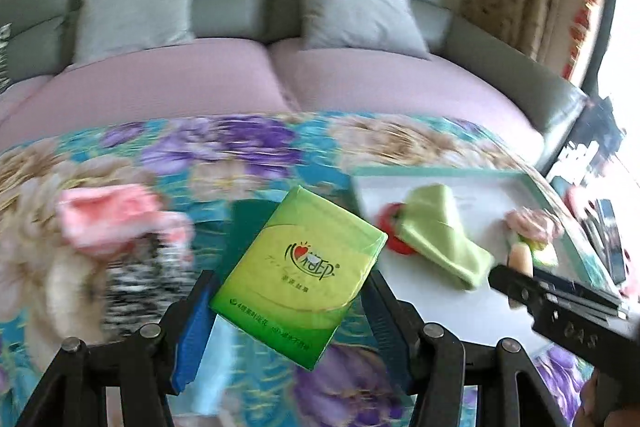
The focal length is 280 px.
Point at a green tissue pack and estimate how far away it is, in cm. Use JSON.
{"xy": [299, 273], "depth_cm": 10.2}
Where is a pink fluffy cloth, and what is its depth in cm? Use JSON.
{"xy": [114, 218], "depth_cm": 16.6}
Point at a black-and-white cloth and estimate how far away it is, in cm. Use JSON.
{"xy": [142, 282], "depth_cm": 16.1}
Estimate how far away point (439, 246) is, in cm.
22.7
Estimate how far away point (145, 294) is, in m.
0.162
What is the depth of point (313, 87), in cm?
53.1
